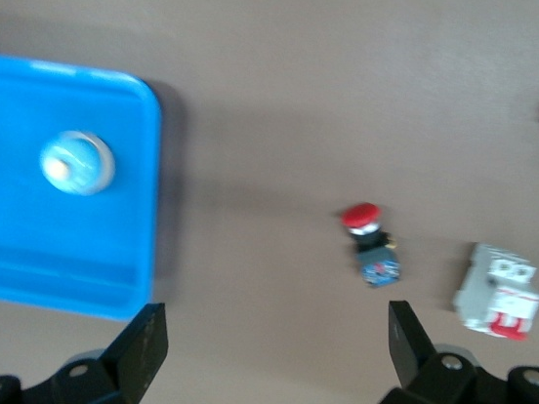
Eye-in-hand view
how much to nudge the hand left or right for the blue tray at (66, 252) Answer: 256 mm to the left.
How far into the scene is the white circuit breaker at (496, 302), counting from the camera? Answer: About 329 mm.
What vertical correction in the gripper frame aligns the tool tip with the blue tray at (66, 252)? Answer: 63 mm down.
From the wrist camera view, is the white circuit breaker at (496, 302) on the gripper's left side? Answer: No.
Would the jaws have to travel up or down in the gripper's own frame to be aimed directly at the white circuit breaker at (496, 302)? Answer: Down.
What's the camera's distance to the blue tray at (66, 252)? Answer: About 429 mm.
